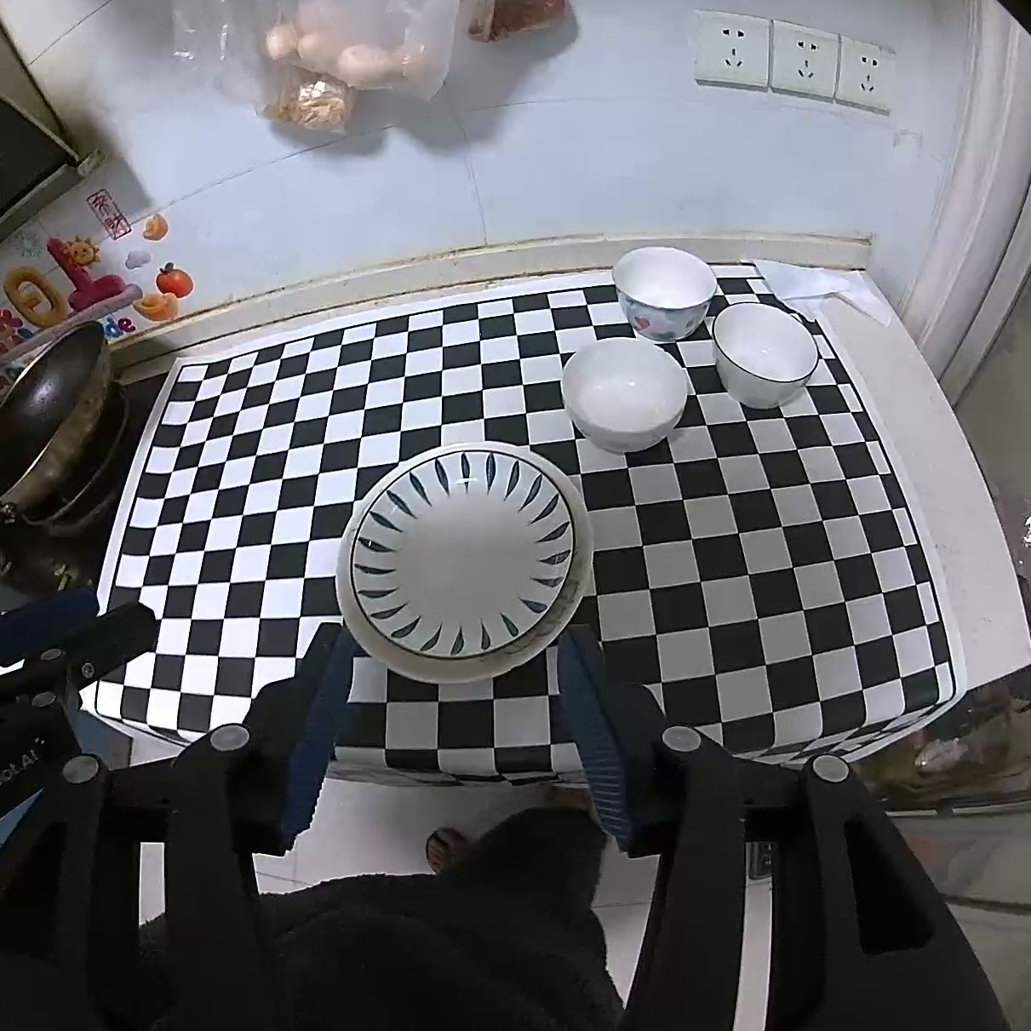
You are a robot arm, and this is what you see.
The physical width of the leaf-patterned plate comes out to 8 inches.
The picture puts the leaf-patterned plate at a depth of 16 inches.
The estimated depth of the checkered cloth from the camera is 14 inches.
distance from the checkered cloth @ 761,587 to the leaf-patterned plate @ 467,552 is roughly 9 inches
